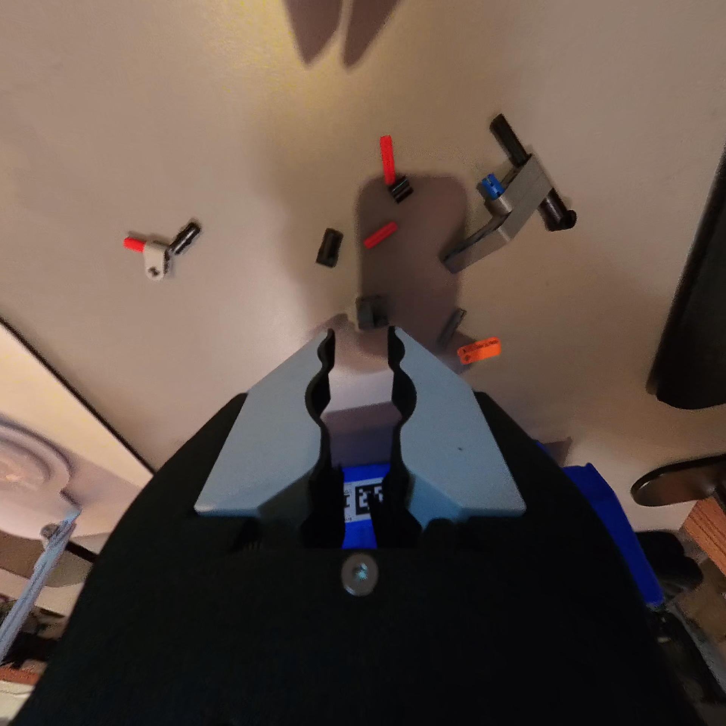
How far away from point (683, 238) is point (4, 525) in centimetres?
51.6

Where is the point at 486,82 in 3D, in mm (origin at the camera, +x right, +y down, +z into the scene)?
(44, -100, 109)

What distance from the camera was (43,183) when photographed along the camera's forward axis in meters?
0.12

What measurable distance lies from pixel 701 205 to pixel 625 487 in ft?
0.79

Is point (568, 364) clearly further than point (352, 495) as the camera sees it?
No

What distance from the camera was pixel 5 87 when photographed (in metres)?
0.10

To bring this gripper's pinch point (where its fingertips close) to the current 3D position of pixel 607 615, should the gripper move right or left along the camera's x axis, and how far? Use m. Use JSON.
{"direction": "right", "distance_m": 0.038}

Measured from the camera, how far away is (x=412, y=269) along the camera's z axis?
14.8 cm

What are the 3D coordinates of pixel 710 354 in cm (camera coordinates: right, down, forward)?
(18.6, -0.5, 16.3)

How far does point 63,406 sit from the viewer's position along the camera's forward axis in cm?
18.7

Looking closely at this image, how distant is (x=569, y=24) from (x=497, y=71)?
24mm

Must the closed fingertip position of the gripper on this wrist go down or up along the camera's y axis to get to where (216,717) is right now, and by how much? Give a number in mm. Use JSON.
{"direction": "down", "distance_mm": 58}

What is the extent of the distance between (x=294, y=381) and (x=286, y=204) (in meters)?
0.08

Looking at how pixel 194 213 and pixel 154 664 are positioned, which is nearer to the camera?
pixel 154 664

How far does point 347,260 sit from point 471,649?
0.14 m

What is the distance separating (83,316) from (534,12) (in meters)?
0.23

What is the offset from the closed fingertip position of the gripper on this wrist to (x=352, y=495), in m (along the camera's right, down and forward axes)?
(-0.008, 0.109, 0.063)

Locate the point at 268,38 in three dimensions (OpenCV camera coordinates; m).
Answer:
(-0.031, -0.107, 0.100)

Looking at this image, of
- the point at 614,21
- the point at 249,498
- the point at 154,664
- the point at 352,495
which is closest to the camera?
the point at 154,664

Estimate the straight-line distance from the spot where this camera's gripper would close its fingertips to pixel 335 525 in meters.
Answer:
0.13

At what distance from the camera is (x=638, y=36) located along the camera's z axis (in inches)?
4.06

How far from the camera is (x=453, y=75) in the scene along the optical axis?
0.11m

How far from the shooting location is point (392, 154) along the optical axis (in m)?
0.12

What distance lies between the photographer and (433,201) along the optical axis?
131mm

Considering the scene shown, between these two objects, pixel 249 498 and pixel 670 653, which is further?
pixel 670 653

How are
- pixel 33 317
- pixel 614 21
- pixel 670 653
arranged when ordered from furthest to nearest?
pixel 670 653 > pixel 33 317 > pixel 614 21

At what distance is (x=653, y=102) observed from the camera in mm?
114
